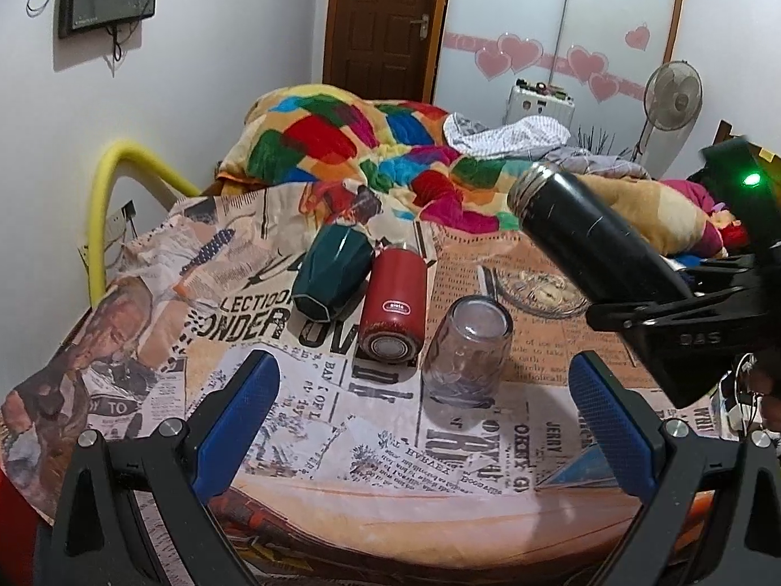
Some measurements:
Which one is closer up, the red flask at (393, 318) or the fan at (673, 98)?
the red flask
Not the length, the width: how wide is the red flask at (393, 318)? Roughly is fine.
0.06 metres
